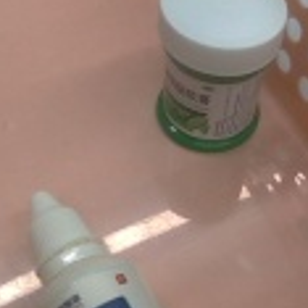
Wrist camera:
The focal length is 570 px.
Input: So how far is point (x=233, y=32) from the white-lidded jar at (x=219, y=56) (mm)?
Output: ~8 mm
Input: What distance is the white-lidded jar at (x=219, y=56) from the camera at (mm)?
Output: ~167 mm
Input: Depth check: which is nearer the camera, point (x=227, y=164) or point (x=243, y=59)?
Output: point (x=243, y=59)
